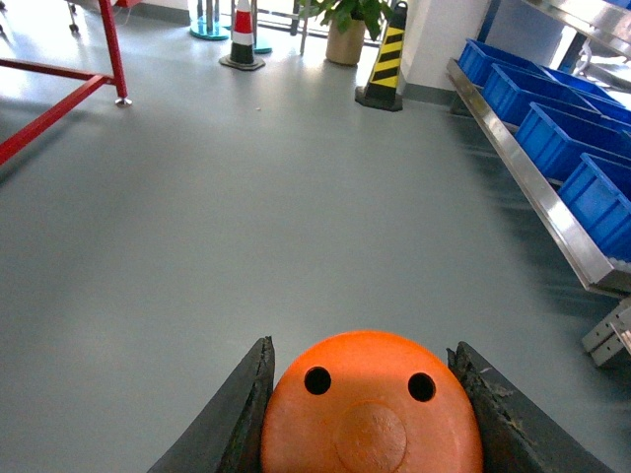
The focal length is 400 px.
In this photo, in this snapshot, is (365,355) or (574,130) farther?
(574,130)

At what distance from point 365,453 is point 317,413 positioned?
1.1 cm

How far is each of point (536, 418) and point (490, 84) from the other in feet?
7.907

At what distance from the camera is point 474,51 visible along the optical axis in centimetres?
233.9

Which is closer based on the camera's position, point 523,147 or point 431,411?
point 431,411

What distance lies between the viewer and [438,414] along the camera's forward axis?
7.6 cm

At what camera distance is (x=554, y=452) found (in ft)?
0.203

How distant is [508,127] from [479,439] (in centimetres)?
210.4

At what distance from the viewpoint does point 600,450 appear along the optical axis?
1.156 m

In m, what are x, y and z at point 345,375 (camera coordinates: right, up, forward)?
(0.005, -0.026, 0.079)

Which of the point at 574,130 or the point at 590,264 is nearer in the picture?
the point at 590,264

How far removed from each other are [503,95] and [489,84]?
0.617ft

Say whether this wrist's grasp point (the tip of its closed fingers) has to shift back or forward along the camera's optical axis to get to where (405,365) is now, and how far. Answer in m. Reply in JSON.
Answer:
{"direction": "back", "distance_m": 0.021}

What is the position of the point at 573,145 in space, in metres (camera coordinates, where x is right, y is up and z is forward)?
(0.963, 0.383, 1.492)

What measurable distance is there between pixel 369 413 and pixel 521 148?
6.253 feet

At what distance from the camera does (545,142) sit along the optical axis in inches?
63.43

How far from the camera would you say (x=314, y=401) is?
78 millimetres

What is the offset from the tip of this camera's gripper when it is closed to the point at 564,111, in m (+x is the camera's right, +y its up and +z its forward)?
(1.190, 0.683, 1.824)

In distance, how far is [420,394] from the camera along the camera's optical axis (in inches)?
3.07

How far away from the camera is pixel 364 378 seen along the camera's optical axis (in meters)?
0.078

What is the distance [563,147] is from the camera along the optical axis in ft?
4.951

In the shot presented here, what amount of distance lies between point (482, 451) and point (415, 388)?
1.6 centimetres

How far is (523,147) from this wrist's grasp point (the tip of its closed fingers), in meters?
1.930

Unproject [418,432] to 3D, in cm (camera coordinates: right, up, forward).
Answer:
(1.8, -3.5, 7.3)

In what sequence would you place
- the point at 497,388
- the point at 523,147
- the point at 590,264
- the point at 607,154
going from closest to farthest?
the point at 497,388, the point at 590,264, the point at 607,154, the point at 523,147

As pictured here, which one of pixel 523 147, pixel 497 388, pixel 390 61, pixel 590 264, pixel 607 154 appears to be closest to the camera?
pixel 497 388
